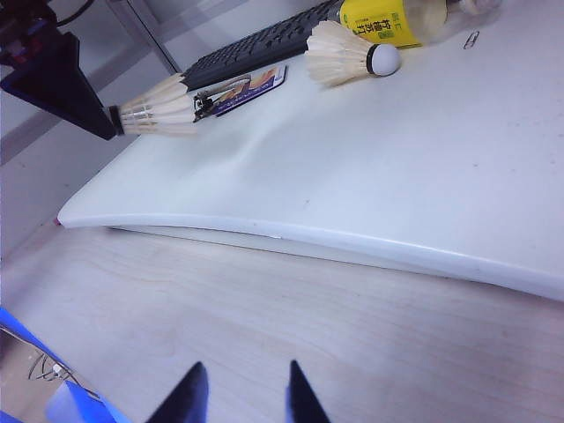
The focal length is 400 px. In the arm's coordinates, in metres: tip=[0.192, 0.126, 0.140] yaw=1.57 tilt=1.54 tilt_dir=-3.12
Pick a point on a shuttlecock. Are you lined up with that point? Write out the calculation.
Shuttlecock: pixel (339, 56)
Where the gripper would land, going straight down: below the image
Offset right in the image ≈ 0.042 m
Offset up in the image ≈ 0.340 m
Image right, in the arm's axes = (cos(yaw), sin(yaw)) = (cos(1.57), sin(1.57)) = (0.001, 1.000)
Image up, in the arm's axes = (-sin(yaw), cos(yaw)) = (-1.000, 0.001)
Move = offset right · image right + offset up · image up = 0.042 · (0.001, 1.000) + 0.340 · (-1.000, 0.001) = (-0.340, 0.042) m
Goal = tip + move = (0.192, 0.126) + (-0.340, 0.042) = (-0.148, 0.168) m
Length of the move = √((-0.340)² + 0.042²) = 0.343 m
Lined up (within 0.02 m)? 0.343 ≥ 0.02, so no
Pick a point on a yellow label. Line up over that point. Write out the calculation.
Yellow label: pixel (379, 21)
Where the gripper would land, going straight down: below the image
Offset right in the image ≈ 0.087 m
Offset up in the image ≈ 0.363 m
Image right, in the arm's axes = (cos(yaw), sin(yaw)) = (cos(1.57), sin(1.57)) = (0.001, 1.000)
Image up, in the arm's axes = (-sin(yaw), cos(yaw)) = (-1.000, 0.001)
Move = offset right · image right + offset up · image up = 0.087 · (0.001, 1.000) + 0.363 · (-1.000, 0.001) = (-0.363, 0.087) m
Goal = tip + move = (0.192, 0.126) + (-0.363, 0.087) = (-0.171, 0.213) m
Length of the move = √((-0.363)² + 0.087²) = 0.373 m
Lined up already (within 0.02 m)? 0.373 ≥ 0.02, so no
